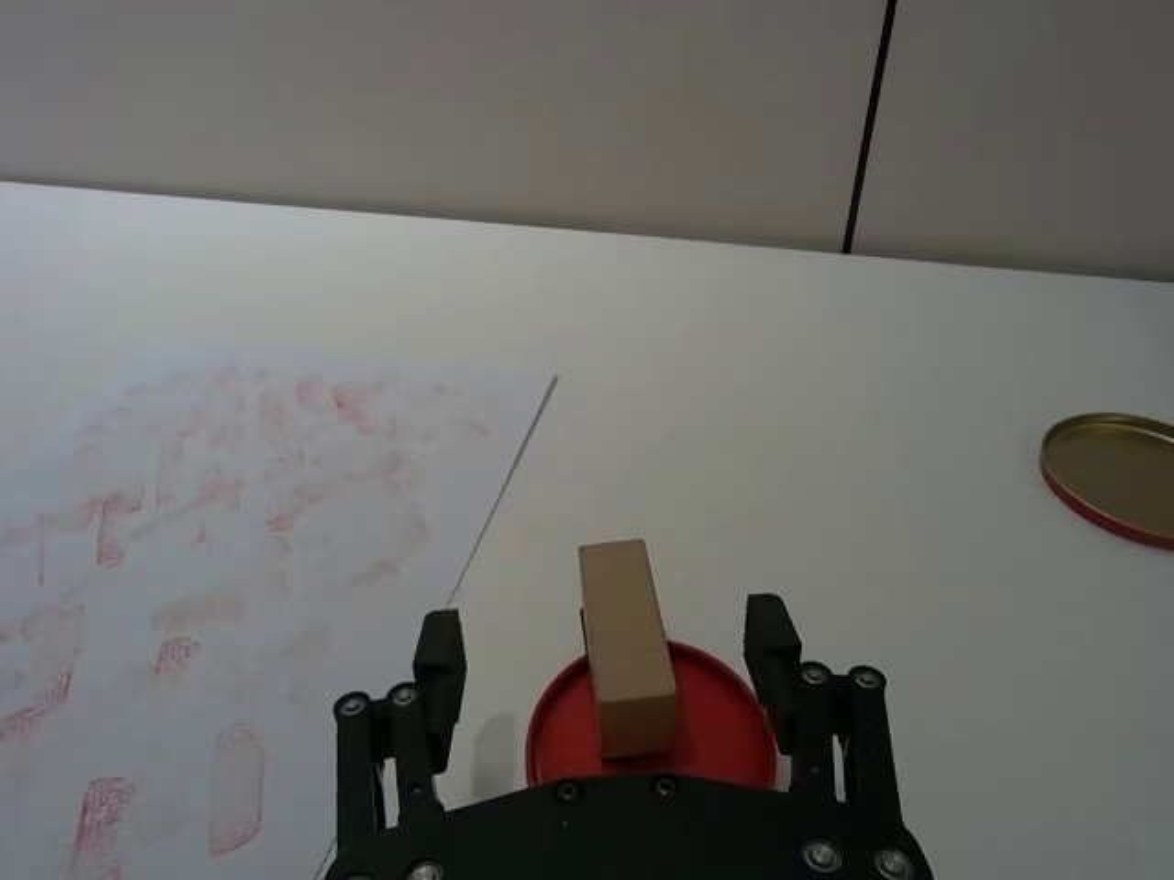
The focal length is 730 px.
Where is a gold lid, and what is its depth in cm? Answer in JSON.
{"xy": [1112, 475], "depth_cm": 26.8}
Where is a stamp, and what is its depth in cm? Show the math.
Location: (620, 644)
Edges: (611, 541), (645, 756)
Size in the image = sqrt((645 - 611)**2 + (756 - 541)**2) = 218 px
Real size ~ 5.5 cm
Depth = focal length * real size / size in the image = 730 * 5.5 / 218 = 18.4 cm
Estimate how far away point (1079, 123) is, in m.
0.339
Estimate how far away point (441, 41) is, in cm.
40.1
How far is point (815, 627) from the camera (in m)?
0.230
